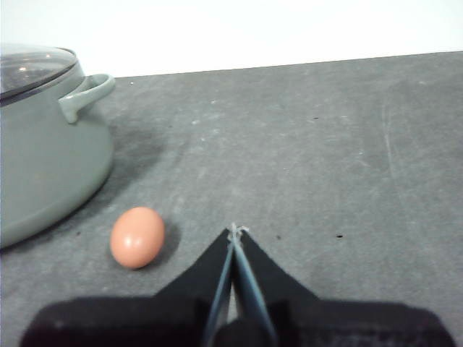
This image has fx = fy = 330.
- Is the pot @ (56,144) to the gripper's left or to its right?
= left
- How far is the egg @ (137,234) laterally from where the fingertips are? In centimetres, please. Just the number. Use signs: + is left.
= +7.9
- How far is it, along the gripper's heading, from the fingertips to the egg @ (137,234)? In centimetres, please. Just the number.
= 11.2
- find the forward offset of the pot @ (56,144) from the fingertips along the tool axis
In centimetres, please. Just the number.
= 16.9
